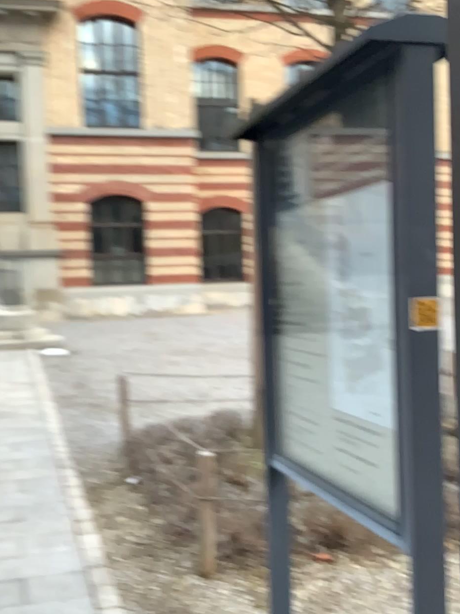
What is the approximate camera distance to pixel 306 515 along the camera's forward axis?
4.47 metres

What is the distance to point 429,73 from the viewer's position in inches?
66.7

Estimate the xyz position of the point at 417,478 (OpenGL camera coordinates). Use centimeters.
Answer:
(42, -38, -178)

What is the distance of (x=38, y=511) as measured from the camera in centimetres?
464

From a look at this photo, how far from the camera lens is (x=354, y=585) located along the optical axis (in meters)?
3.62

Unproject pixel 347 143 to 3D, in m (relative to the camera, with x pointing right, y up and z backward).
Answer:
(0.31, 0.43, -2.13)

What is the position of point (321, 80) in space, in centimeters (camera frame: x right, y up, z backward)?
(25, 62, -220)

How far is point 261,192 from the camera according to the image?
2.68 metres

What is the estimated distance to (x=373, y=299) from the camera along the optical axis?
1989 millimetres

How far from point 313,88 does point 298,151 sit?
0.24m

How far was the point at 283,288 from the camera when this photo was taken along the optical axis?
8.44 ft

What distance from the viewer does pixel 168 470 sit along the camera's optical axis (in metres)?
4.87

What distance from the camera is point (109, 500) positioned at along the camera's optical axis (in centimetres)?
487

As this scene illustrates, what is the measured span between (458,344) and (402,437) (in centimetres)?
138

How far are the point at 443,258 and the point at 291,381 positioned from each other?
3.68ft
